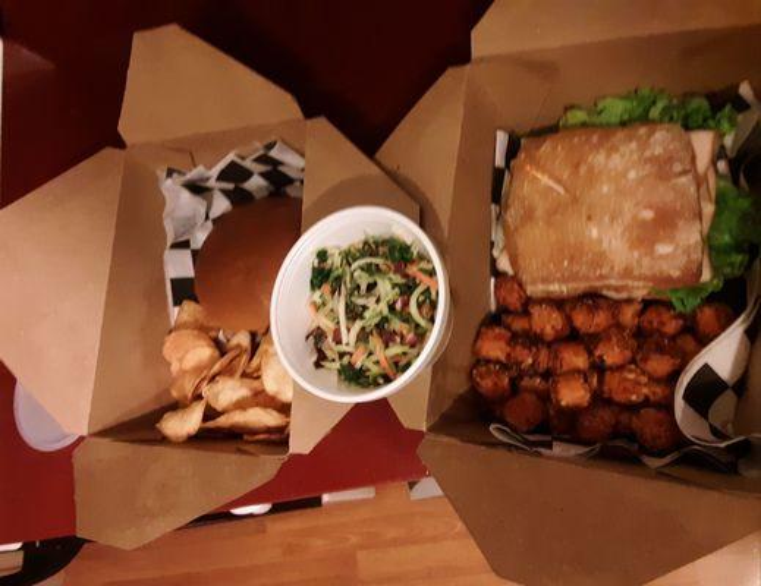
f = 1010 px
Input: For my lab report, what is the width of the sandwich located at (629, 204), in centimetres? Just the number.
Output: 14.1
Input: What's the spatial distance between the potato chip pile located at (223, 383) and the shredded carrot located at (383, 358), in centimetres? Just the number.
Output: 10.5
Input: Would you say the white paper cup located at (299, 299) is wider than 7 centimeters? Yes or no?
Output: Yes
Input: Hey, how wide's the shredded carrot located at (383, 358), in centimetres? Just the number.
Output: 0.4
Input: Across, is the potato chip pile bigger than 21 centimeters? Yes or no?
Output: No
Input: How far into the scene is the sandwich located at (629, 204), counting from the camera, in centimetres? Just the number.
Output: 56.0
